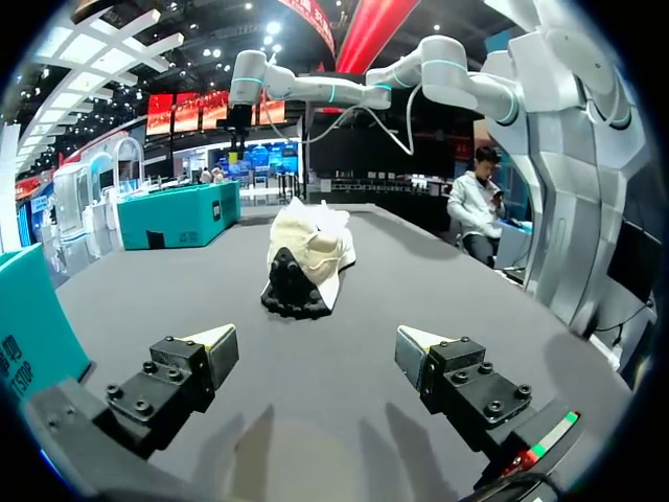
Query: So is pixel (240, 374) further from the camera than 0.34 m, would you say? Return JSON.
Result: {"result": false}
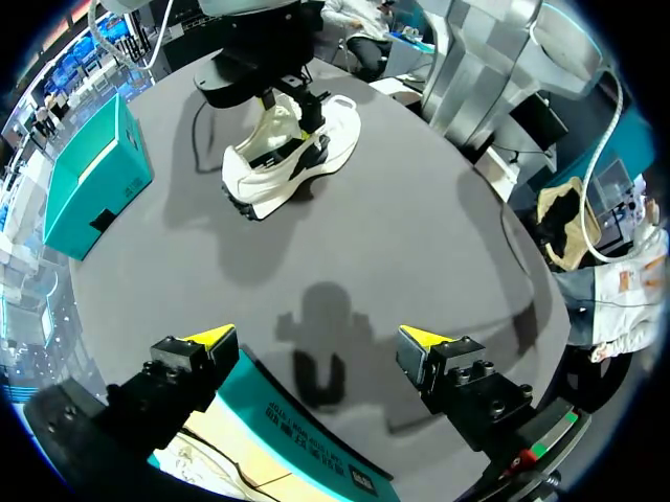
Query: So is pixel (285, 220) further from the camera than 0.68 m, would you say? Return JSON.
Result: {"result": false}
